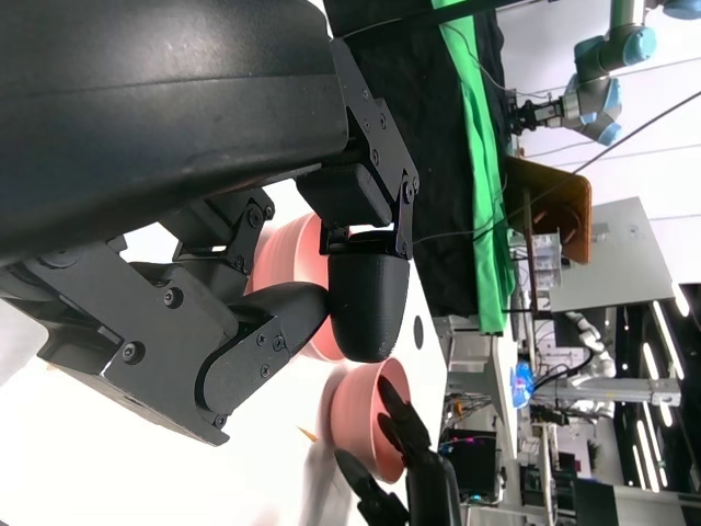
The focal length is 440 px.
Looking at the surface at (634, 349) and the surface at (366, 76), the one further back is the surface at (634, 349).
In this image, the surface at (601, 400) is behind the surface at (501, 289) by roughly 1.56 m.
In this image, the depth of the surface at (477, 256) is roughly 1.05 m.
